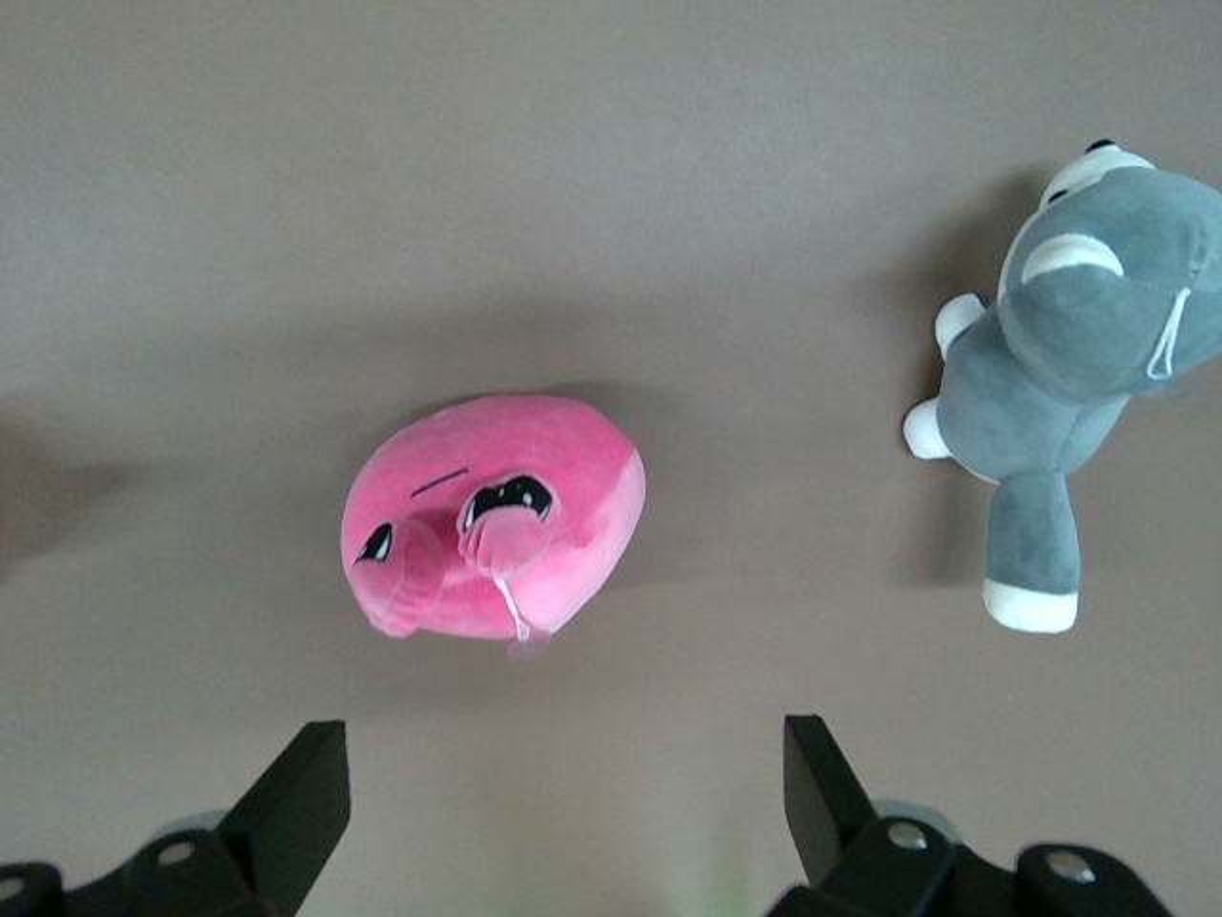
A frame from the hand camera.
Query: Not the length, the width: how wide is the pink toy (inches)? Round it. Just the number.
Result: 6
